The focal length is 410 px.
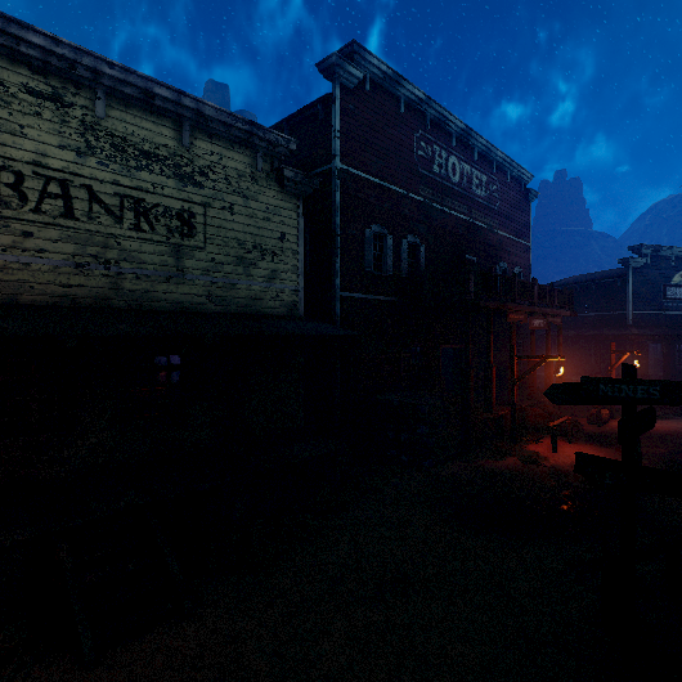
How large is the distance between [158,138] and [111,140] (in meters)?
0.97

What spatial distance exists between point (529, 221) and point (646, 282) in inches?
304

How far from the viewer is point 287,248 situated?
11246 mm

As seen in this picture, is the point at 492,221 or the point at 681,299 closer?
the point at 492,221

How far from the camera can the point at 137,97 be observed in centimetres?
834

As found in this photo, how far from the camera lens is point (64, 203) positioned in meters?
7.67

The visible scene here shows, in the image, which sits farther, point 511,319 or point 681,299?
point 681,299

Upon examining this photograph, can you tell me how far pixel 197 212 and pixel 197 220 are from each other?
0.58 ft

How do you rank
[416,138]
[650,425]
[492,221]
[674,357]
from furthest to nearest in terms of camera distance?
[674,357], [492,221], [416,138], [650,425]

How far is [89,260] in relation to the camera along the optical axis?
7.97 meters

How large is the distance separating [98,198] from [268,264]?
3990 mm

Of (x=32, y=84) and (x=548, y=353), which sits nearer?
(x=32, y=84)

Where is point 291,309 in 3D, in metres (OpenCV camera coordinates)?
(-1.36, -0.88, 11.36)

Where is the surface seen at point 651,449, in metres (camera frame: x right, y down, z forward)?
(10.12, 3.53, 13.15)

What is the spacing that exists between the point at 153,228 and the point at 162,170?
1288 millimetres

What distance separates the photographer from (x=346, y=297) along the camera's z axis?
13.0 metres

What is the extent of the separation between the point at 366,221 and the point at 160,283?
23.7 ft

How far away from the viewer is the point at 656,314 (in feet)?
78.0

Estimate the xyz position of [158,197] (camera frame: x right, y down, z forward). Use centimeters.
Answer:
(-387, -307, 885)

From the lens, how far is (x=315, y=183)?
11519 mm

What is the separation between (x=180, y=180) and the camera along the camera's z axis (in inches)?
361

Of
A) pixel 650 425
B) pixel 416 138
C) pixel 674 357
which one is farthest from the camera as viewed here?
pixel 674 357

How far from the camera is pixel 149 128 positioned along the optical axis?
8.68 m
